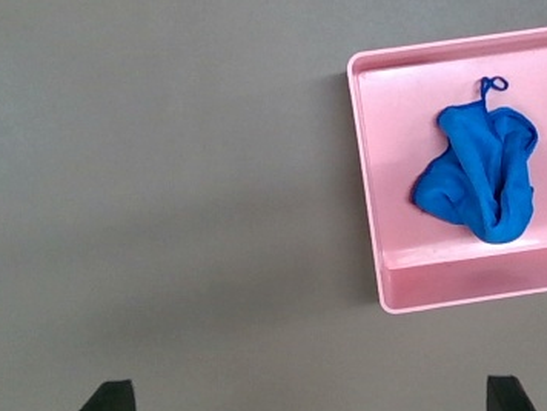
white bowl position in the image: Not visible.
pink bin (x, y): column 532, row 287
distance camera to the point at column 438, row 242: 24.8 in.
